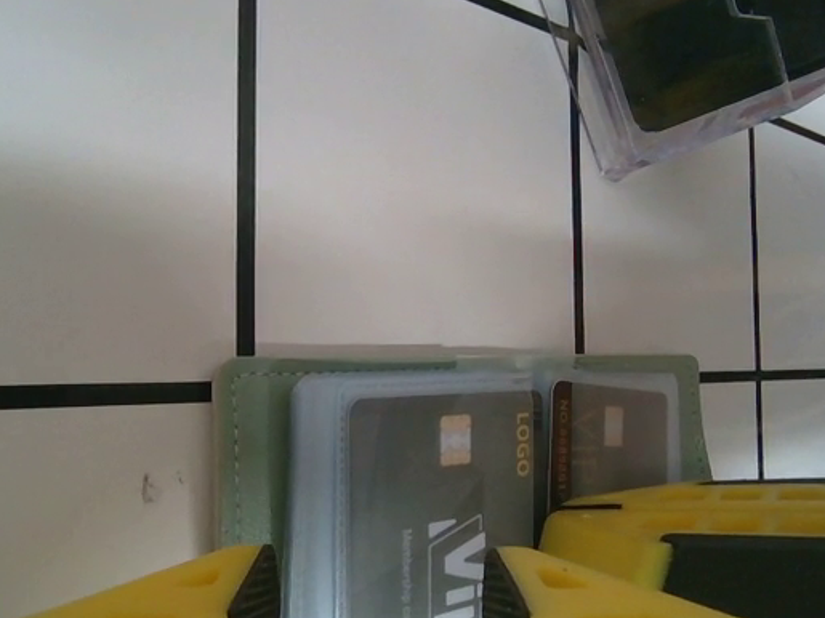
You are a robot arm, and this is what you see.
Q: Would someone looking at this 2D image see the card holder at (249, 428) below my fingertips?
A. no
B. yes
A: A
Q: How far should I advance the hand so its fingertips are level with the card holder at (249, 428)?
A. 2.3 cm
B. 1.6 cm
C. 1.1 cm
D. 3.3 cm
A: D
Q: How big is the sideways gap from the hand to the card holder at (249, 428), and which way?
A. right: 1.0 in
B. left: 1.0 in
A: B
